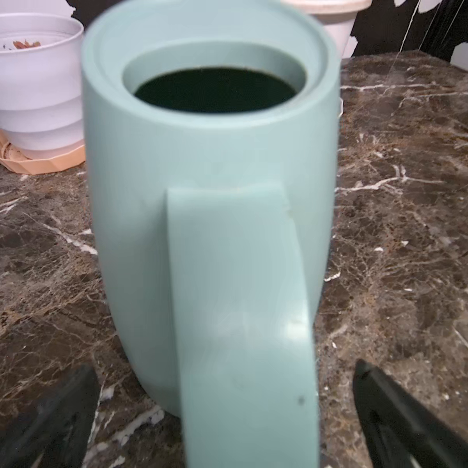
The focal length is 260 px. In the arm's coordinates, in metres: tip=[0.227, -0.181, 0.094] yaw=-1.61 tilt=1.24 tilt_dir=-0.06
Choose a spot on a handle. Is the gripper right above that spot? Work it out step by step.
Handle: at (221, 233)
Spot straight below the gripper: (219, 424)
Offset right in the picture ≈ -0.002 m
Offset up in the picture ≈ 0.009 m
Picture right, in the arm's axes = (cos(yaw), sin(yaw)) = (cos(-1.61), sin(-1.61)) = (-0.039, -0.999)
Picture up, in the arm's axes = (-sin(yaw), cos(yaw)) = (0.999, -0.039)
Move = offset right * picture right + offset up * picture up = -0.002 * (-0.039, -0.999) + 0.009 * (0.999, -0.039) = (0.009, 0.002) m
New position = tip + move = (0.227, -0.181) + (0.009, 0.002) = (0.236, -0.179) m
Length of the move = sqrt(0.009^2 + 0.002^2) = 0.009 m
Lined up (within 0.02 m)? 0.009 < 0.02, so yes
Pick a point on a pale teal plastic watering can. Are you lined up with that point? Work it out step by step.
Pale teal plastic watering can: at (213, 189)
Spot straight below the gripper: (219, 424)
Offset right in the picture ≈ -0.005 m
Offset up in the picture ≈ 0.022 m
Picture right, in the arm's axes = (cos(yaw), sin(yaw)) = (cos(-1.61), sin(-1.61)) = (-0.039, -0.999)
Picture up, in the arm's axes = (-sin(yaw), cos(yaw)) = (0.999, -0.039)
Move = offset right * picture right + offset up * picture up = -0.005 * (-0.039, -0.999) + 0.022 * (0.999, -0.039) = (0.022, 0.004) m
New position = tip + move = (0.227, -0.181) + (0.022, 0.004) = (0.249, -0.177) m
Length of the move = sqrt(0.022^2 + 0.004^2) = 0.022 m
Lined up (within 0.02 m)? 0.022 >= 0.02, so no
